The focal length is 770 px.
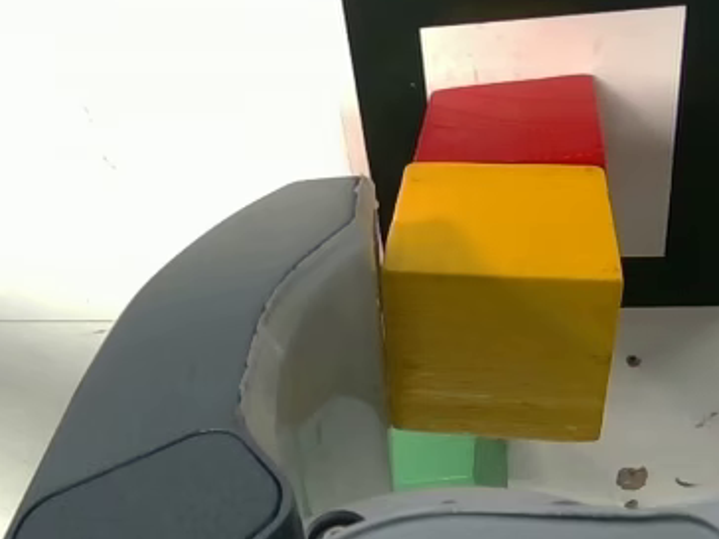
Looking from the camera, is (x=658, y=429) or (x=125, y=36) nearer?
(x=125, y=36)

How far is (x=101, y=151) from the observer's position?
0.223m

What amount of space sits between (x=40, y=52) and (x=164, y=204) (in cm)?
5.4

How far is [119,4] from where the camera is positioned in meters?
0.195

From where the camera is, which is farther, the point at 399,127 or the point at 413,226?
the point at 399,127

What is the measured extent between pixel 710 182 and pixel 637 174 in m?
0.019

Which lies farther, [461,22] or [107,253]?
[107,253]

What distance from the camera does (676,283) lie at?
218 millimetres

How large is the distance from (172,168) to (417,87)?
7.6 cm

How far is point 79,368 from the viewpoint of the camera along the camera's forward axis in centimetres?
28.1

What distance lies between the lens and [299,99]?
203 mm

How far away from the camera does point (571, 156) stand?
0.509ft

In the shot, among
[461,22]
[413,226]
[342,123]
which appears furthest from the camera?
[342,123]

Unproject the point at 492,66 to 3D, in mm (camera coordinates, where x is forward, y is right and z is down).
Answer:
(189, 33, -50)

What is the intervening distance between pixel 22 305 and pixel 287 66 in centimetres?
13.6

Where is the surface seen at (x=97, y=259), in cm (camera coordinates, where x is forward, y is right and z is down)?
(24.8, -8.4, -0.3)

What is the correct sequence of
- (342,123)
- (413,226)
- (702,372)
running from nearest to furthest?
(413,226), (342,123), (702,372)

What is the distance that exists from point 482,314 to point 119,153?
5.41 inches

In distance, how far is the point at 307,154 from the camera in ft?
0.698

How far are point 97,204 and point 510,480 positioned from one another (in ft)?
0.561

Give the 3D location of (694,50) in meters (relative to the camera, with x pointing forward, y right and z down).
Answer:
(0.179, 0.079, -0.052)

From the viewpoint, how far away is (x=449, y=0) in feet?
0.595

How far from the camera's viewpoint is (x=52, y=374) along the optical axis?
0.938 feet
